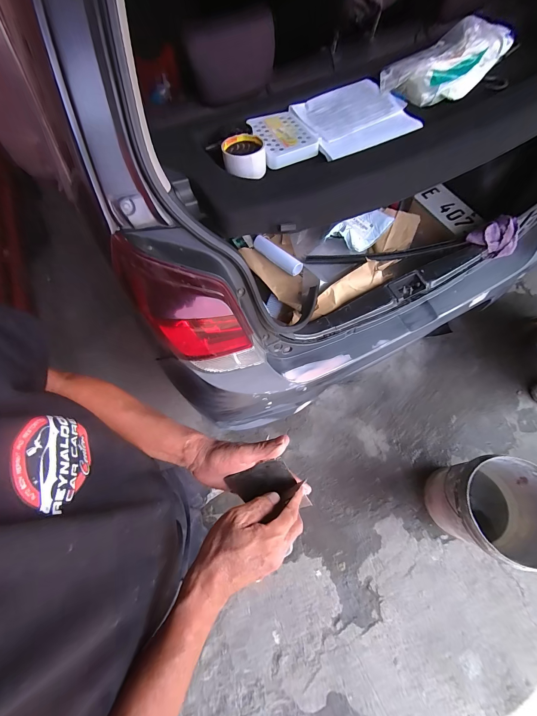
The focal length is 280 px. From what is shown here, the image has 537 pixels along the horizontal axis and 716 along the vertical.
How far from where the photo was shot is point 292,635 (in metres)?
1.05

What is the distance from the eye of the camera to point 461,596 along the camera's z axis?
1095 millimetres

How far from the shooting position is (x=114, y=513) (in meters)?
0.26

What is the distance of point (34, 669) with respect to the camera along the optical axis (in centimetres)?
17.4

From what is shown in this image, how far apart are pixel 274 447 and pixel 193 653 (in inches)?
8.12

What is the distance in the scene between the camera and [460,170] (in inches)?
22.71

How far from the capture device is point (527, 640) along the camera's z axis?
104.0cm

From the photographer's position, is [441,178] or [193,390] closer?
[441,178]

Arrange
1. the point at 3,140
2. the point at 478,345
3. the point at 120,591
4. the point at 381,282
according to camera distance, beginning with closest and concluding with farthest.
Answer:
the point at 120,591 → the point at 3,140 → the point at 381,282 → the point at 478,345

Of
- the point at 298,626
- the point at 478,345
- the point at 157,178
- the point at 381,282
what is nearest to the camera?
the point at 157,178

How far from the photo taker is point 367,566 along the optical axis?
1.13 metres

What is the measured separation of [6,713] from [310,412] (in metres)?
1.29

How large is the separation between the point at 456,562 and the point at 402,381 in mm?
778

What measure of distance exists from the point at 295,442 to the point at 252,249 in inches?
34.70

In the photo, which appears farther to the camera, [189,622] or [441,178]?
[441,178]

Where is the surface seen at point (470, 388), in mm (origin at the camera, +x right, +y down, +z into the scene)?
(1032, 158, 1424)

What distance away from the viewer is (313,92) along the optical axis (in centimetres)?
64.5

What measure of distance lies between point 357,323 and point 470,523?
0.71 meters

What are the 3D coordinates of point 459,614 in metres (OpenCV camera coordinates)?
(0.735, 0.989, 1.074)

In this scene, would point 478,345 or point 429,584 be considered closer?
point 429,584

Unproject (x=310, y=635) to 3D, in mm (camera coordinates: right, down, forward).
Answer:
(157, 1044, 1048)

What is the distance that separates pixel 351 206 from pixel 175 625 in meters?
0.67

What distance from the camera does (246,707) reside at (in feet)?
3.21
